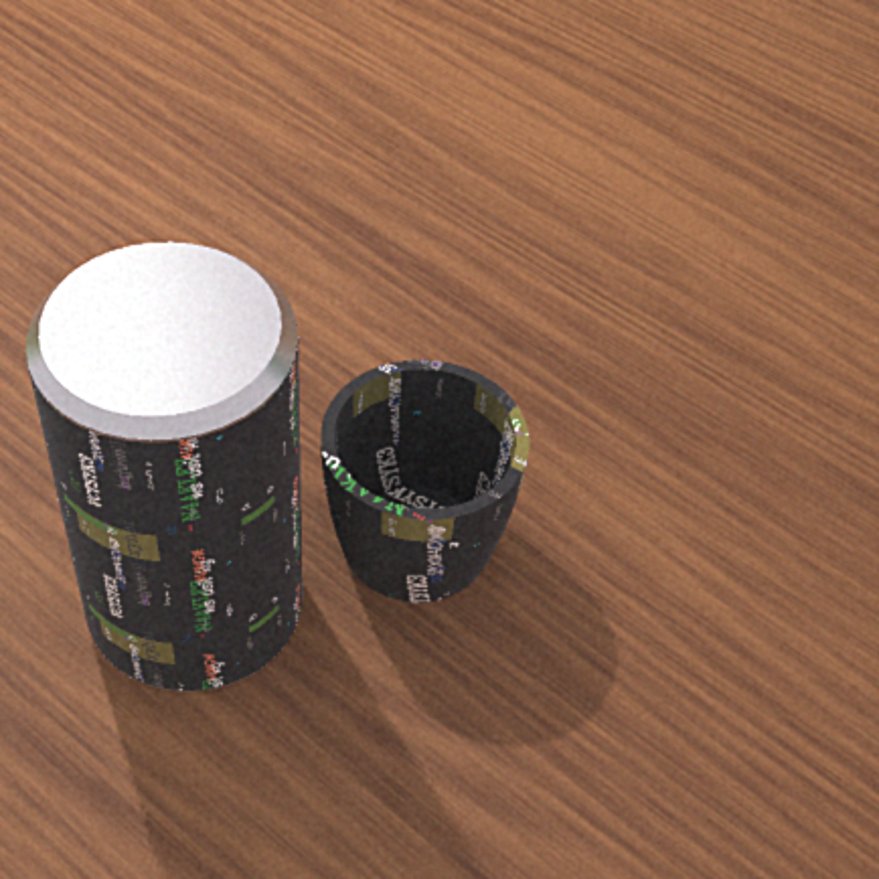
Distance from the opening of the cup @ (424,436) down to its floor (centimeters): 4.9
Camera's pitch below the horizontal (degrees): 50
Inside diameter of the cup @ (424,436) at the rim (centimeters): 5.3
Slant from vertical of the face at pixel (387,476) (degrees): 12
